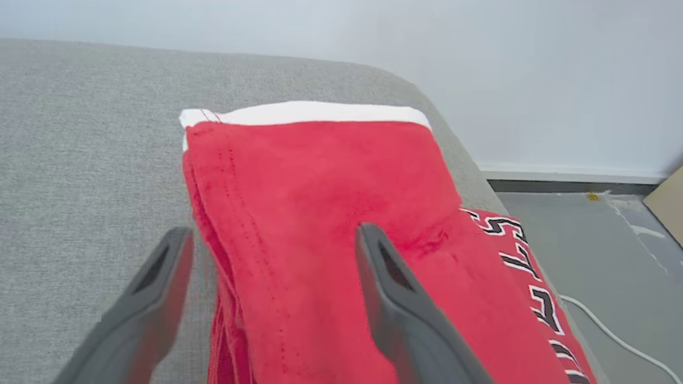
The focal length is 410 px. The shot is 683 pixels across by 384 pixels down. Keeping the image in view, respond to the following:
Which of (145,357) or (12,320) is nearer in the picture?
(145,357)

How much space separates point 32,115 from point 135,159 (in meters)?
0.084

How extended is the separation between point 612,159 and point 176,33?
88.5 centimetres

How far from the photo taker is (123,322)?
71 mm

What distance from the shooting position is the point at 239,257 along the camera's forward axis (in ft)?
0.443

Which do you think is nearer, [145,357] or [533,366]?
[145,357]

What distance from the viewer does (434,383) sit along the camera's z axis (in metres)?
0.068

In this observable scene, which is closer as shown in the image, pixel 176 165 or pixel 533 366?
pixel 533 366

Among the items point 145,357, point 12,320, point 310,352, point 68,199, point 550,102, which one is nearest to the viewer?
point 145,357

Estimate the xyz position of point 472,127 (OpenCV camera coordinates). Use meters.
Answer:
(0.226, -0.112, 0.759)

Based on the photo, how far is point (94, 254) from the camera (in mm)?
199

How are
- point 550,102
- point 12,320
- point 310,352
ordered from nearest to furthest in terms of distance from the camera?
point 310,352
point 12,320
point 550,102

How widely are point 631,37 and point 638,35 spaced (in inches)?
0.46

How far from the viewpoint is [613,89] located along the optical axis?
2.552ft

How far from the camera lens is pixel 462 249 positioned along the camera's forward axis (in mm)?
222

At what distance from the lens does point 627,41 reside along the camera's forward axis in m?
0.711

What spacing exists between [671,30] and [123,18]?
82.5 centimetres

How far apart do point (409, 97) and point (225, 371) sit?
1.202 feet

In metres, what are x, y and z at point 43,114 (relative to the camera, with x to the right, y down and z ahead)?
(-0.207, -0.056, 0.261)

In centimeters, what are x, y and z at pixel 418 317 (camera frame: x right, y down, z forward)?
(1.5, 2.5, 8.1)

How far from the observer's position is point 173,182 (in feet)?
0.819

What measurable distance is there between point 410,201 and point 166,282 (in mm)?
154

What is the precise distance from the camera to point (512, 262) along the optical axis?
25.1cm
